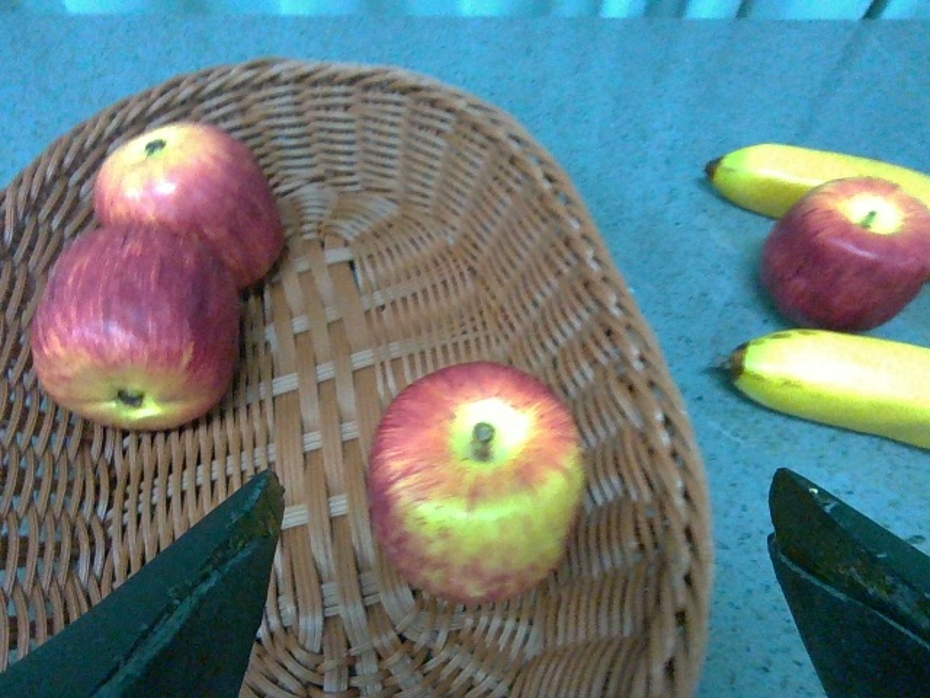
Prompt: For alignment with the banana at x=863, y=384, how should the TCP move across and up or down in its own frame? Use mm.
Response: right 153 / down 57

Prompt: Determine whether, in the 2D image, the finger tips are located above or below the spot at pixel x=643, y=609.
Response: above

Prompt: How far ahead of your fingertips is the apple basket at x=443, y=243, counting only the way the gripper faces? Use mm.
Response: 207

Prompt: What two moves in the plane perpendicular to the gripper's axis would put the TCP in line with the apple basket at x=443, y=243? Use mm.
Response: left 19 / down 28

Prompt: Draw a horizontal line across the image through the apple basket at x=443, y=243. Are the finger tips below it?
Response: yes

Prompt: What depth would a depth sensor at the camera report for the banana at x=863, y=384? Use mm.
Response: 233

